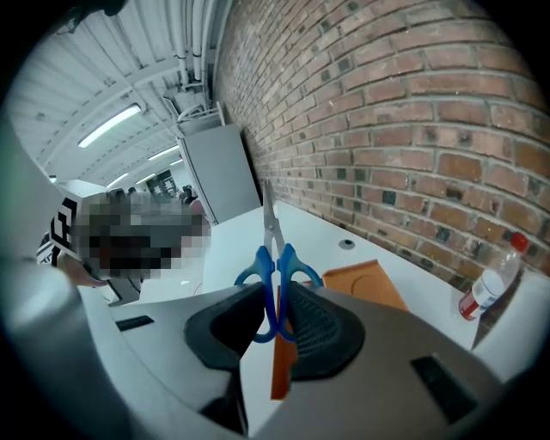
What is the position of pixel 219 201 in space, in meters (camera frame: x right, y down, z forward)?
(-0.546, -0.159, 1.168)

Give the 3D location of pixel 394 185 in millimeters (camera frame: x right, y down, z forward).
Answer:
(331, -93, 288)

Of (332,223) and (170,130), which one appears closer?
(332,223)

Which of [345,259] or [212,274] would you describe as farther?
[212,274]

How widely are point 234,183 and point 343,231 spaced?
3.417 feet

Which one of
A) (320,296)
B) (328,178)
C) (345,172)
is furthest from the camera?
(328,178)

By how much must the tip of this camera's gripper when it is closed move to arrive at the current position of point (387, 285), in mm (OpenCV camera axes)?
(232, 85, 93)

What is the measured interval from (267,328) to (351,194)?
19.58 inches

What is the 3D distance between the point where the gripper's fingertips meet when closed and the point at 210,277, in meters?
0.46

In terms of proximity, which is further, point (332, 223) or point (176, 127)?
point (176, 127)

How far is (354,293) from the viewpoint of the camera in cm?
21.7

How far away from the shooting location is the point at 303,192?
28.44 inches

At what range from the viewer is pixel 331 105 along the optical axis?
1.098 feet

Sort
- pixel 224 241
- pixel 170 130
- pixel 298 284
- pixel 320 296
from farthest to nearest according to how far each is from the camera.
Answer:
pixel 170 130
pixel 224 241
pixel 298 284
pixel 320 296

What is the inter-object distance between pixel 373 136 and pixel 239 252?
2.112 ft

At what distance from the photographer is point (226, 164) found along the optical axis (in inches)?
43.31

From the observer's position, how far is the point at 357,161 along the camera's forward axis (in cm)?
36.6

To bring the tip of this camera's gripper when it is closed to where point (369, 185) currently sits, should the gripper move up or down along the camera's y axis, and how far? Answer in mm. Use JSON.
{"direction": "up", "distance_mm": 159}

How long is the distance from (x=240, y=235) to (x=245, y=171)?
765 millimetres

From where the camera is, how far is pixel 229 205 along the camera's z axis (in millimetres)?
1222

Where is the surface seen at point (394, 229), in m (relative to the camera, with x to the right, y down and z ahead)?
(0.374, 0.035, 0.332)

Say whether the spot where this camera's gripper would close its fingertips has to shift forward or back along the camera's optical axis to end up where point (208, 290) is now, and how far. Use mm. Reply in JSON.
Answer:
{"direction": "forward", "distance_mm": 283}

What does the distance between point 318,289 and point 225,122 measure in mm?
2002

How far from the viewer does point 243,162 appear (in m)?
1.17

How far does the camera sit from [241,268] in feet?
1.51

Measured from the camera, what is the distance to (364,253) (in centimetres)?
37.6

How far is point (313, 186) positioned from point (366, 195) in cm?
28.2
